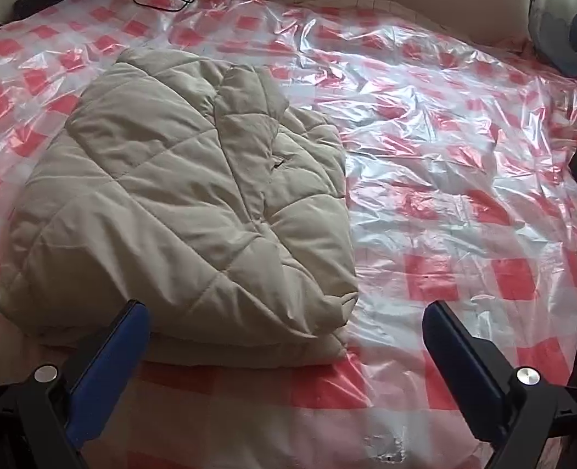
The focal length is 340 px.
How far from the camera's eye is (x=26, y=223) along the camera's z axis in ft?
0.587

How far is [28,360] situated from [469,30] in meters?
1.388

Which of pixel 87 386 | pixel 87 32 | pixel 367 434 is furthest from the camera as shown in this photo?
pixel 87 32

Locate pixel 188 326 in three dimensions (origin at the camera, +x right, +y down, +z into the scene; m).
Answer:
(-0.056, 0.052, 0.182)

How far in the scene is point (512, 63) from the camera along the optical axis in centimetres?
78.2

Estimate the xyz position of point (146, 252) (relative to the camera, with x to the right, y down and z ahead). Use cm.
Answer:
(-7.9, 1.1, 18.0)

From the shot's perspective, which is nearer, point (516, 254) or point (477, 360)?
point (477, 360)

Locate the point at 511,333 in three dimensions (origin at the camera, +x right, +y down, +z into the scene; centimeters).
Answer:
(22.4, 10.4, 28.0)

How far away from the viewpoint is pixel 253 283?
0.194 m

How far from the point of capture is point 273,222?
10.54 inches

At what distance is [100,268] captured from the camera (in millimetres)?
168

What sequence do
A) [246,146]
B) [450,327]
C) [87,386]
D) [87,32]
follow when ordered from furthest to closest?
[87,32] > [246,146] > [450,327] > [87,386]

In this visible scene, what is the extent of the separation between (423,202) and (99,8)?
2.830 feet

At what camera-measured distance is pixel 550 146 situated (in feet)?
1.768

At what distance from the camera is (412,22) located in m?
0.851

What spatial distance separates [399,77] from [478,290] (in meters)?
0.517

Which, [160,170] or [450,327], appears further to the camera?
[160,170]

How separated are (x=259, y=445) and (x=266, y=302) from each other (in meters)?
0.112

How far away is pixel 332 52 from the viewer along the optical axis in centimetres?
69.1

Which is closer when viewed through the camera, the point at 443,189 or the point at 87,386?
the point at 87,386

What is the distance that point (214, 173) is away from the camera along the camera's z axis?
0.787 ft

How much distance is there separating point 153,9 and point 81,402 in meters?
0.917

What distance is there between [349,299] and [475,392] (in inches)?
6.24
